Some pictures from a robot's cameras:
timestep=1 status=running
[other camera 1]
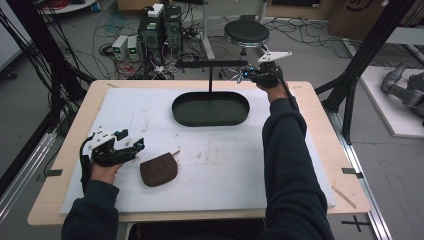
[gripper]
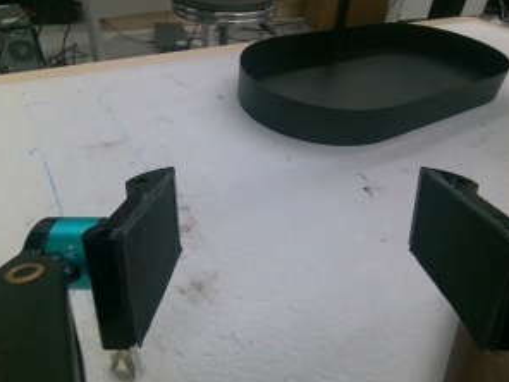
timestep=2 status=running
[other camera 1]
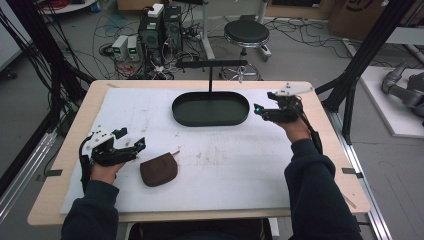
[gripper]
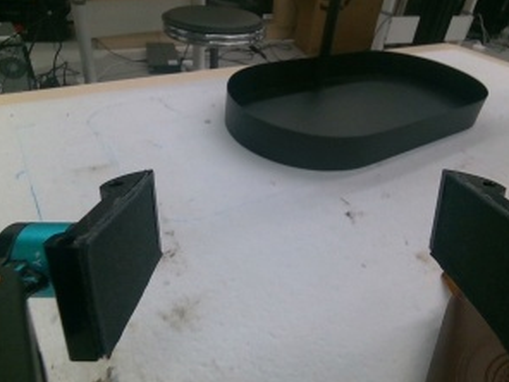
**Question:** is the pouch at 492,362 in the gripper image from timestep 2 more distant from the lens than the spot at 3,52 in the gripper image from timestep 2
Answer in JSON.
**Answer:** {"result": false}

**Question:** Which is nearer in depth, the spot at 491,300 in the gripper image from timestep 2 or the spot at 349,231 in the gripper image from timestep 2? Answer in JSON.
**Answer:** {"result": "spot at 491,300 in the gripper image from timestep 2"}

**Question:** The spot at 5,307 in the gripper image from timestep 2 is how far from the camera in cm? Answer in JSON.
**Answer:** {"result_cm": 5.7}

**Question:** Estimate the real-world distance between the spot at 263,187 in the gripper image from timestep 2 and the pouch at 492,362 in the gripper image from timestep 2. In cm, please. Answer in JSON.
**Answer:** {"result_cm": 16.2}

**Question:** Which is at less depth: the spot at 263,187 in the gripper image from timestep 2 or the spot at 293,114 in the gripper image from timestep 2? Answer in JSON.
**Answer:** {"result": "spot at 263,187 in the gripper image from timestep 2"}

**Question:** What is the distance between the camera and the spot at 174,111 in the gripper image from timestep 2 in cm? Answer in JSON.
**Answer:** {"result_cm": 34.4}

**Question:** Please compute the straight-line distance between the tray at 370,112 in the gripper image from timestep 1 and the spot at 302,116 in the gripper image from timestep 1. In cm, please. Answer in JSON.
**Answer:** {"result_cm": 4.9}

